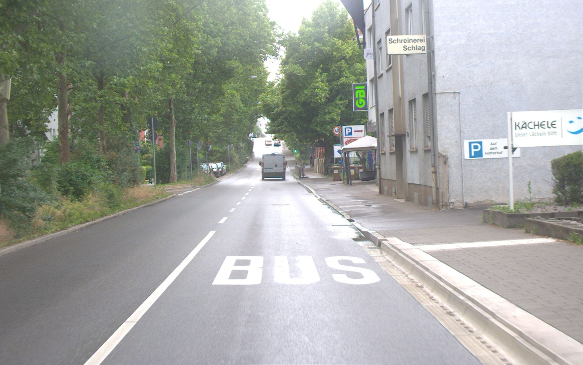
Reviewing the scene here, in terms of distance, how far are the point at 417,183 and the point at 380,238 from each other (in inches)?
578

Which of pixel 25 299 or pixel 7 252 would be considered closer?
pixel 25 299

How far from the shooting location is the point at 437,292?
12230 mm

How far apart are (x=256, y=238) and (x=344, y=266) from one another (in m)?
5.27

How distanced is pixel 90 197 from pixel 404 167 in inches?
488

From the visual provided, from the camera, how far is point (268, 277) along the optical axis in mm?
13861

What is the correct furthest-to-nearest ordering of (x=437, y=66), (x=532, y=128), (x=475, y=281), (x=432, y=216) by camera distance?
(x=437, y=66)
(x=432, y=216)
(x=532, y=128)
(x=475, y=281)

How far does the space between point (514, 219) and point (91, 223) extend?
10.5m

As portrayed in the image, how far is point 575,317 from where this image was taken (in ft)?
28.6

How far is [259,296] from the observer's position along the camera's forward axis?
11906 mm

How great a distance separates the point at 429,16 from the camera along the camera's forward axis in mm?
30238

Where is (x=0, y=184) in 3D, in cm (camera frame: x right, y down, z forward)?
(-548, 11, 1973)

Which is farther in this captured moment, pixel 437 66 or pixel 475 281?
pixel 437 66

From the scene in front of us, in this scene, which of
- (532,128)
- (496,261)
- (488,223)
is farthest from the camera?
(488,223)

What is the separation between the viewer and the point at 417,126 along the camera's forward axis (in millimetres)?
33791

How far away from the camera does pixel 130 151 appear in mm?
38585

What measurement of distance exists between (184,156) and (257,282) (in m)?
56.0

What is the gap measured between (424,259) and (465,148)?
44.7ft

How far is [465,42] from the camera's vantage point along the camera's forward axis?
90.6ft

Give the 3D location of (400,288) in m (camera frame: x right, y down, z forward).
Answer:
(1.33, 1.31, 12.57)

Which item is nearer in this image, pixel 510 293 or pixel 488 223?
pixel 510 293

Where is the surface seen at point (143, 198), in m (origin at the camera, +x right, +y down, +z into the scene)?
(-5.26, 0.69, 37.54)

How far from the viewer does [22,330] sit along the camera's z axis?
9620 millimetres
